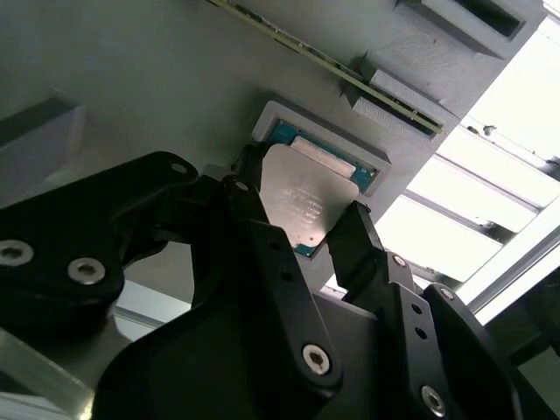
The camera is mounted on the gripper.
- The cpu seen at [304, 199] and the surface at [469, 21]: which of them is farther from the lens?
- The cpu seen at [304, 199].
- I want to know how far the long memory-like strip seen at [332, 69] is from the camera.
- 11.1 cm.
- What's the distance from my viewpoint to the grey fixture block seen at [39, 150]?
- 13.0 cm.
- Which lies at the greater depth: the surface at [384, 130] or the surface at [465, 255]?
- The surface at [465, 255].
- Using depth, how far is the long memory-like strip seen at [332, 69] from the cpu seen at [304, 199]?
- 5.6 cm.
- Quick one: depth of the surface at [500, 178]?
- 16.4 cm.
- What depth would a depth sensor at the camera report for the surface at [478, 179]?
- 16.5 cm.
